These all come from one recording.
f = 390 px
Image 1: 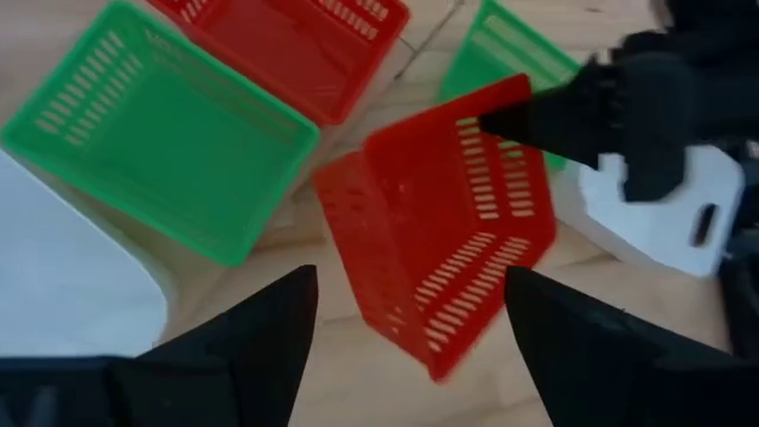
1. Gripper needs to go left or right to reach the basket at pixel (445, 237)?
right
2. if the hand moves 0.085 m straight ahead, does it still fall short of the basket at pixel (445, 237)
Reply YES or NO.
YES
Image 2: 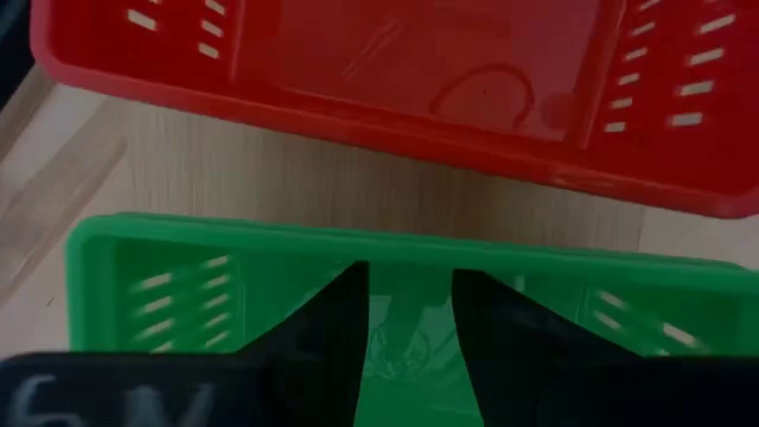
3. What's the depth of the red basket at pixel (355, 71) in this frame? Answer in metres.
0.169
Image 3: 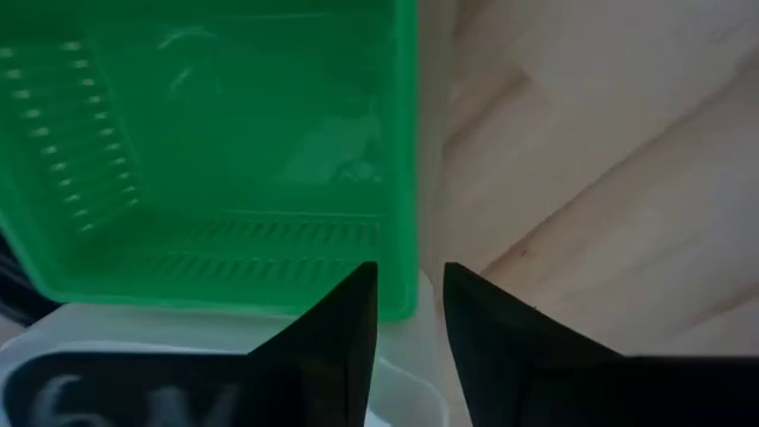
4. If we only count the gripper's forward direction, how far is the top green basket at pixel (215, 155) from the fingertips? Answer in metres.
0.130
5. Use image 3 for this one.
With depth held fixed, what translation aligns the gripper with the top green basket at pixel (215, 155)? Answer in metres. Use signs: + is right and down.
-0.110, -0.012
